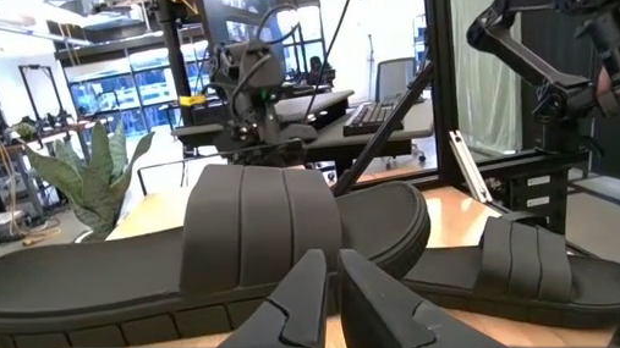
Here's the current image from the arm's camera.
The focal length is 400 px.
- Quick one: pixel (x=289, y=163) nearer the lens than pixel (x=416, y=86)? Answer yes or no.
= Yes.
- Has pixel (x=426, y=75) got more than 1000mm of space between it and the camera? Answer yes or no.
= No.
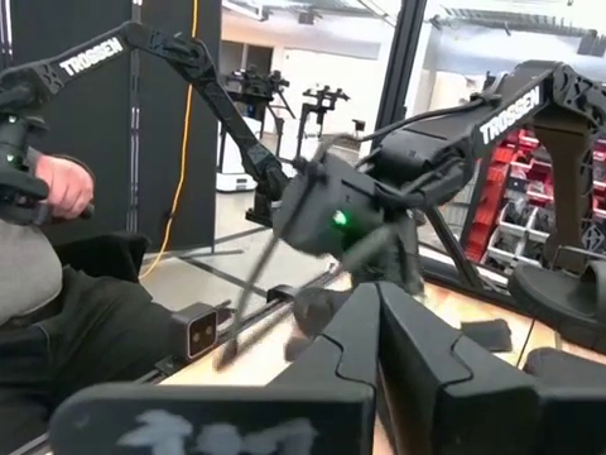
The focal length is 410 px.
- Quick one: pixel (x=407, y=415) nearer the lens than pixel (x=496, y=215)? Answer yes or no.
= Yes.
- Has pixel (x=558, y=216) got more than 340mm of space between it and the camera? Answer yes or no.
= Yes.
